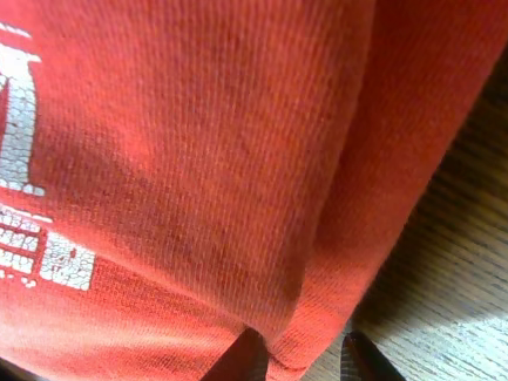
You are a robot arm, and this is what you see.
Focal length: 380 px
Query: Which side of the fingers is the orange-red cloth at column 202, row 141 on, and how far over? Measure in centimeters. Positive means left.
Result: 1.8
